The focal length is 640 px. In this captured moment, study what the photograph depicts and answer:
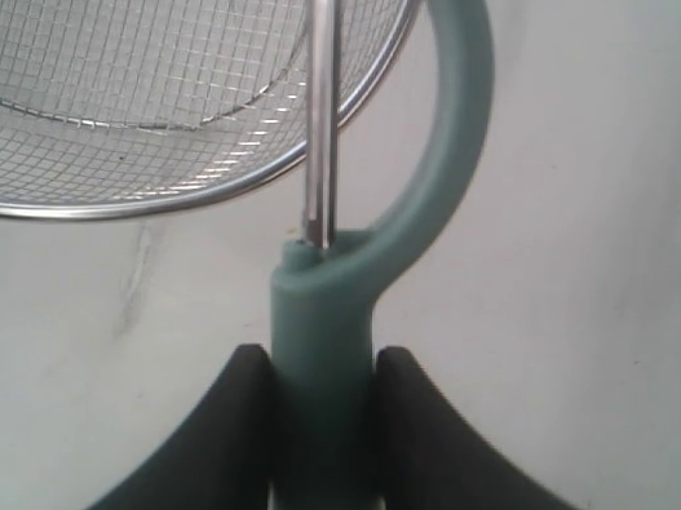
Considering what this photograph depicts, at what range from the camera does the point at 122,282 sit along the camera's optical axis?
27.3 cm

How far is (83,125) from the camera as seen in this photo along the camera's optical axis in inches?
10.83

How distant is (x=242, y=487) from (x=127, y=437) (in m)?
0.204

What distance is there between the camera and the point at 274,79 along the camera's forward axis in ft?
0.868

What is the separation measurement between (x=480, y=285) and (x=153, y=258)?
0.453 feet

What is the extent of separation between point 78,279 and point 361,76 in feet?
0.507

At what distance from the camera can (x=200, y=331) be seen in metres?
0.269

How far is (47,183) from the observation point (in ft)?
0.904

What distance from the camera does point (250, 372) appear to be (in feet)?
0.344

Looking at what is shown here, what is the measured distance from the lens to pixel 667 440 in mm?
252

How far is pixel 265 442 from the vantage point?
0.358 feet

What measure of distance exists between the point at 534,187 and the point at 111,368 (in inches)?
7.56

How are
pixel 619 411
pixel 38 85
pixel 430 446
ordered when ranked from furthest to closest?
pixel 38 85, pixel 619 411, pixel 430 446

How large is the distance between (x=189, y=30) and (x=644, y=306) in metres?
0.217

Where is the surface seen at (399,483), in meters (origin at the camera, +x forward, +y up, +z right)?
(0.094, -0.033, 0.009)

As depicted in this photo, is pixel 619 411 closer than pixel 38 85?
Yes

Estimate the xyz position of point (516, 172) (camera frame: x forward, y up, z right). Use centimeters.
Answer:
(26.0, 3.3, 7.1)

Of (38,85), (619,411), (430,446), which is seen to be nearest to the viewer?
(430,446)

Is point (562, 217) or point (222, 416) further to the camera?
point (562, 217)

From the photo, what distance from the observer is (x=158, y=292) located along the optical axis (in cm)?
27.2

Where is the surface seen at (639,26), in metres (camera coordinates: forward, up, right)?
(0.258, 0.091, 0.118)

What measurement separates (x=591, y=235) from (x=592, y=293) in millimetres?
23

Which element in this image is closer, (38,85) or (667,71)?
(667,71)
